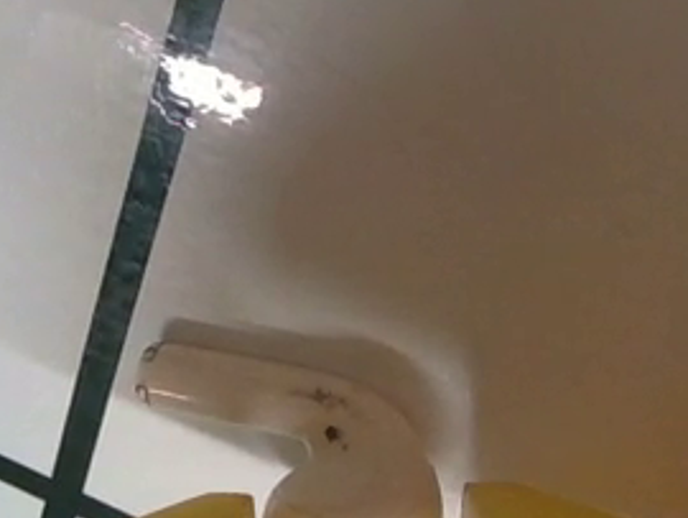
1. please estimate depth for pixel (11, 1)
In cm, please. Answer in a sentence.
The depth of pixel (11, 1) is 8.6 cm.
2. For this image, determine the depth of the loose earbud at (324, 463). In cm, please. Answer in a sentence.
In camera coordinates, the loose earbud at (324, 463) has a depth of 9.6 cm.
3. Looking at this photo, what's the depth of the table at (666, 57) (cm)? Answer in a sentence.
The distance between the lens and the table at (666, 57) is 7.5 cm.
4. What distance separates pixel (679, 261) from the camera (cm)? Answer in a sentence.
Pixel (679, 261) sits 8.3 cm from the camera.
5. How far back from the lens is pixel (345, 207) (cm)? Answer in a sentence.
In camera coordinates, pixel (345, 207) has a depth of 8.9 cm.
